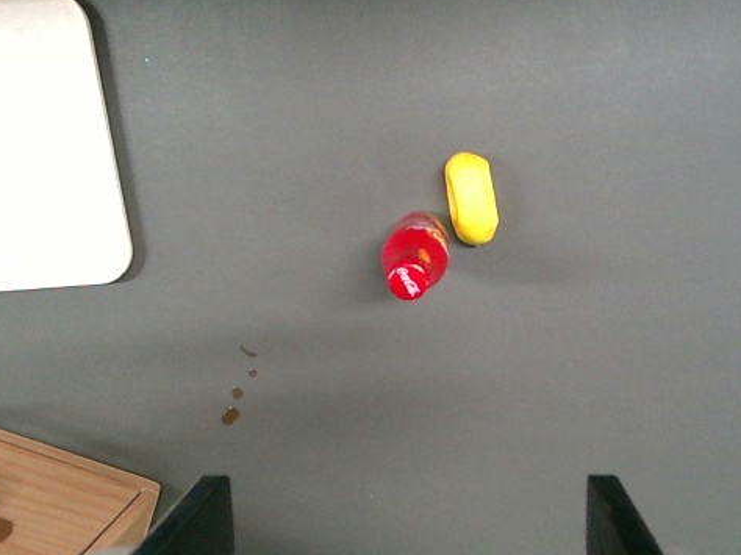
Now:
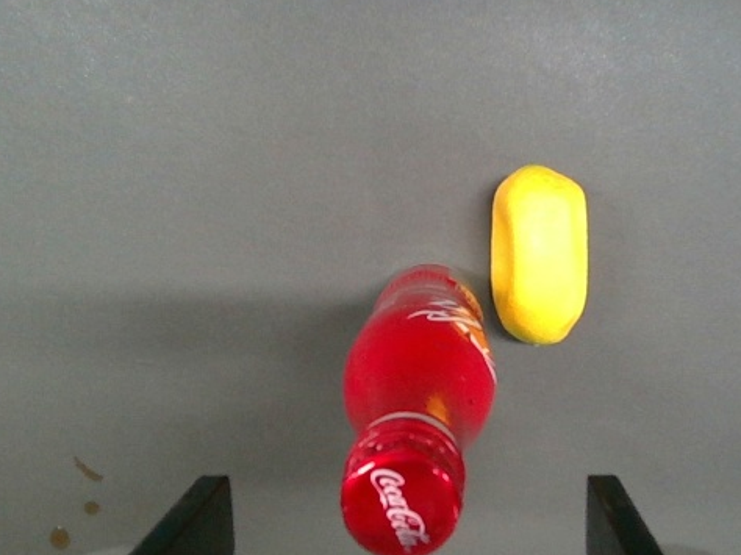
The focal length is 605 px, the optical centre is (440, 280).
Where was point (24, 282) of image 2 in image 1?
[202, 252]
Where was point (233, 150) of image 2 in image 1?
[304, 166]
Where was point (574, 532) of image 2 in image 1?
[518, 349]
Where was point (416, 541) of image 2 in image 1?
[414, 292]
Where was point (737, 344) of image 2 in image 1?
[589, 232]
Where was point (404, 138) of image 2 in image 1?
[393, 147]
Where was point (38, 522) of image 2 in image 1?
[224, 385]
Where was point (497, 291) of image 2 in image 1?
[453, 220]
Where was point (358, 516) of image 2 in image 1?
[395, 286]
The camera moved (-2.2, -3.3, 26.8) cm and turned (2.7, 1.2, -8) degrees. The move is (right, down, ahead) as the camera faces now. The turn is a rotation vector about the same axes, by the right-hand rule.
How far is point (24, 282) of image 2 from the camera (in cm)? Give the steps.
Same point in image 1: (202, 252)
Lens distortion: small
Corrected for the turn = (202, 252) rotated by (-2.7, -1.2, 8) degrees = (192, 246)
Disparity in x = 192 - 24 = 168 px
Pixels from centre = 192 - 440 = -248 px
Depth = (focal length * move right - pixels from centre * move ahead) / disparity = (605 * (-2.2) - (-248) * 26.8) / 168 = (-1331 - (-6646.4)) / 168 = 5315.4 / 168 = 31.6 cm
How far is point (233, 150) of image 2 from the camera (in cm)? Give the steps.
Same point in image 1: (304, 166)
Lens distortion: small
Corrected for the turn = (304, 166) rotated by (-2.7, -1.2, 8) degrees = (307, 176)
Disparity in x = 307 - 233 = 74 px
Pixels from centre = 307 - 440 = -133 px
Depth = (focal length * move right - pixels from centre * move ahead) / disparity = (605 * (-2.2) - (-133) * 26.8) / 74 = (-1331 - (-3564.4)) / 74 = 2233.4 / 74 = 30.2 cm
